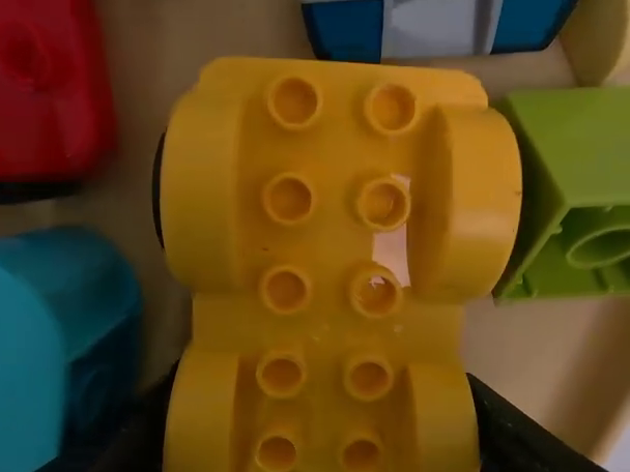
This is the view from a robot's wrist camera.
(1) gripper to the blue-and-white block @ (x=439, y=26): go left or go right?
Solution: Right for the blue-and-white block @ (x=439, y=26).
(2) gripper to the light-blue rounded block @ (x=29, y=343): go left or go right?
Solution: Left for the light-blue rounded block @ (x=29, y=343).
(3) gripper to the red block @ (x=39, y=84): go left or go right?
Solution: Left for the red block @ (x=39, y=84).
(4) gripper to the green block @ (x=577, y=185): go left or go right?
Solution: Right for the green block @ (x=577, y=185).
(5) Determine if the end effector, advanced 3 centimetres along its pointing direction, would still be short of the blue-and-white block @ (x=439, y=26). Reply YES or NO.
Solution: NO
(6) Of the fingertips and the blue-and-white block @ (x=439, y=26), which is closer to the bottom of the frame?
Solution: The fingertips are closer to the bottom edge than the blue-and-white block @ (x=439, y=26).
